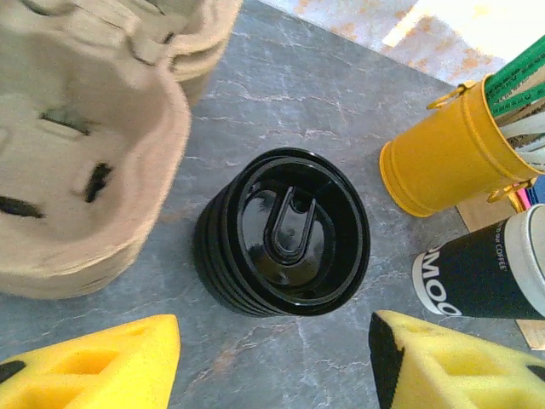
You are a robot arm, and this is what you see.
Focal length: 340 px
distance camera the spot at pixel <238, 208>
(Unit: metres) Roughly is fine.
Answer: 0.17
What's the depth of the spot at pixel <375, 117> in this frame, in metres? Roughly is fine.
Answer: 0.38
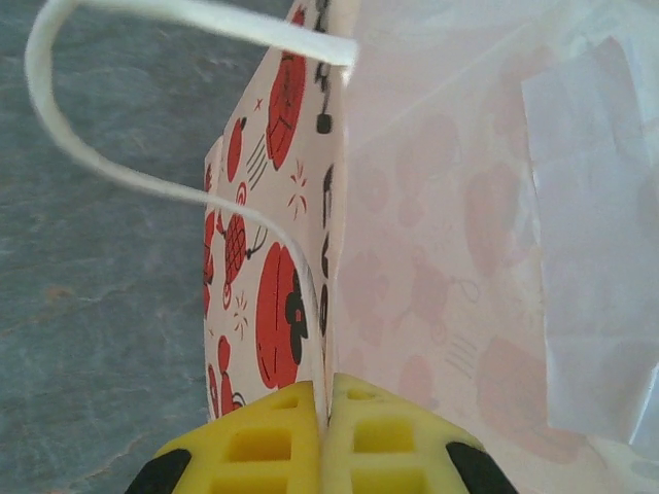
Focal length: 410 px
distance camera the spot at pixel <163, 340>
(Unit: metres) Roughly is fine.
Answer: 0.33
What's the depth of the spot at pixel <351, 285> in this frame, in metres? Roughly is fine.
Answer: 0.23
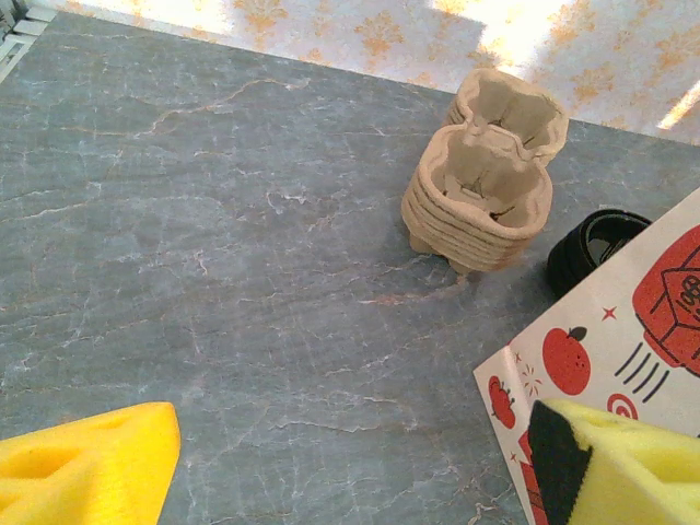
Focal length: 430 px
distance camera the spot at pixel <298, 356>
(Unit: metres) Roughly is fine.
Answer: 0.32
What's the depth of the spot at pixel <325, 341> in this frame, in metres? Roughly is fine.
Answer: 0.33
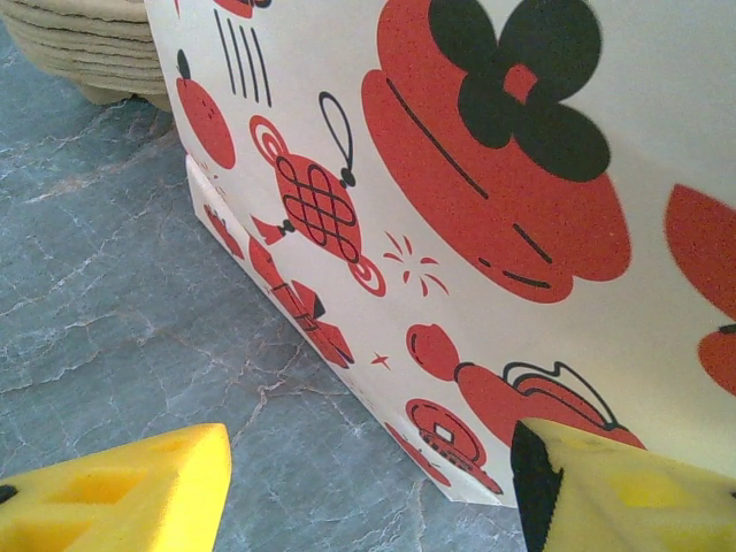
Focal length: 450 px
distance camera the spot at pixel <489, 74>
(Unit: metres) Roughly is fine.
Answer: 0.08
What's the depth of the spot at pixel <273, 393> in this frame, in metres? Roughly is fine.
Answer: 0.23
